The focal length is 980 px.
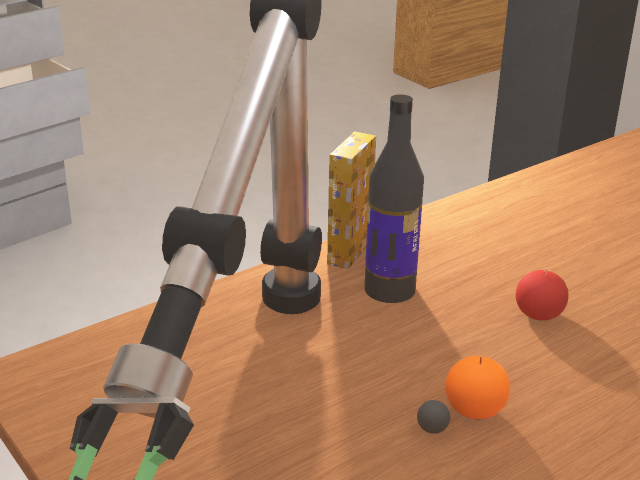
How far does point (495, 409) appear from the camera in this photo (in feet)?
3.851

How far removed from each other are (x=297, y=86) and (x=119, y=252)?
1.837 m

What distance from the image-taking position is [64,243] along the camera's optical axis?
2996 millimetres

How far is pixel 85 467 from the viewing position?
3.140 ft

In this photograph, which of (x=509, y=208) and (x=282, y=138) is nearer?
(x=282, y=138)

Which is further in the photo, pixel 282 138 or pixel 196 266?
pixel 282 138

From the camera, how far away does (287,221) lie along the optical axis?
1.332 meters

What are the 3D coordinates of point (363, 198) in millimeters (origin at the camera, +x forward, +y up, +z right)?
(1491, 63, 66)

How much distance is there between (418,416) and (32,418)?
467mm

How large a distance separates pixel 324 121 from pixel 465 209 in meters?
2.213

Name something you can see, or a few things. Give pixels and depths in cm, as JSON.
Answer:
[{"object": "box", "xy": [349, 198], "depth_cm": 144.1}]

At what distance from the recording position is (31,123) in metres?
2.634

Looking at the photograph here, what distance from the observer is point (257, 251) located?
117.02 inches

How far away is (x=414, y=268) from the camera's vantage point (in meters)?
1.414

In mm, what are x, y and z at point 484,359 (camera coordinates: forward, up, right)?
(1193, -145, 200)

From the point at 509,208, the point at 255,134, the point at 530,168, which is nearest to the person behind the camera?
the point at 255,134

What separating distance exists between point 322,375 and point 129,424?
25.4 centimetres

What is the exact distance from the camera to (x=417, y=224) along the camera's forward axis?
4.516 feet
